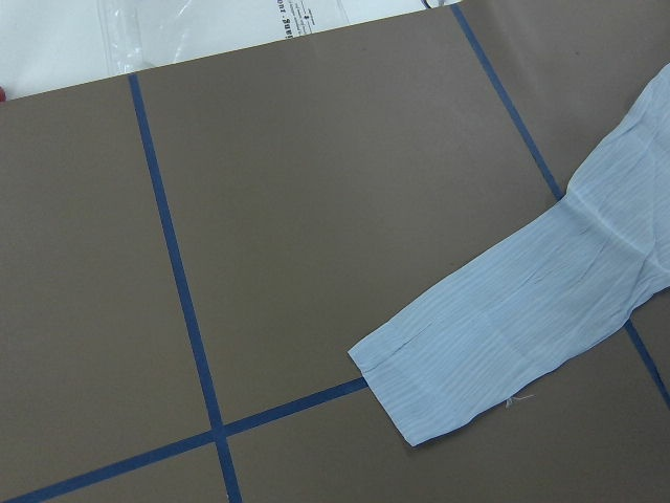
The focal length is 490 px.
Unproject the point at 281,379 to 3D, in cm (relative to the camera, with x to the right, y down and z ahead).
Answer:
(-4.9, 11.3, 44.0)

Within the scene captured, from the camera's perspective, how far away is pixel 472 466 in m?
0.42

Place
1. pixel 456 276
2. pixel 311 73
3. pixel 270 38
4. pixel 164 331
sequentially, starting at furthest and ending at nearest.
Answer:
1. pixel 270 38
2. pixel 311 73
3. pixel 456 276
4. pixel 164 331

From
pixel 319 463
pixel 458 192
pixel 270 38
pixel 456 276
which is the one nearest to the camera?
pixel 319 463

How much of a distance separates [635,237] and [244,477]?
45.5 cm

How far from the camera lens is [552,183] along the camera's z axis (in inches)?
20.86

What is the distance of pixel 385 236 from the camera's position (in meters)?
0.50

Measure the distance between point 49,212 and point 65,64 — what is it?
28.9 cm

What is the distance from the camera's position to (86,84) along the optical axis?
53.7cm

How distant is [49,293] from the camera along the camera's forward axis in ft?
1.49

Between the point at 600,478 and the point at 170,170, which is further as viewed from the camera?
the point at 170,170

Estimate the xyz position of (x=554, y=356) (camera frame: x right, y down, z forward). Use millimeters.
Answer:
(208, 97, 462)

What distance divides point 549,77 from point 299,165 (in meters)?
0.32

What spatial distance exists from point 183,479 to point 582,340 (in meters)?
0.39

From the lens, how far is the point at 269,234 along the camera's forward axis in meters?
0.49

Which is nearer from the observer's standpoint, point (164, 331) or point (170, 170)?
point (164, 331)

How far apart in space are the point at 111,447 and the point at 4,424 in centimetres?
9.4

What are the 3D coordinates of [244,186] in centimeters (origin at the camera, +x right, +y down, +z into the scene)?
(-9.4, -7.1, 50.5)

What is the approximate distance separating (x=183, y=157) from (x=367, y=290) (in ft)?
0.78

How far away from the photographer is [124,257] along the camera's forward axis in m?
0.47

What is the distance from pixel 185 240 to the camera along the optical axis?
48.1cm

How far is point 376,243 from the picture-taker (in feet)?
1.61

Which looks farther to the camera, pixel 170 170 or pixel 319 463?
pixel 170 170
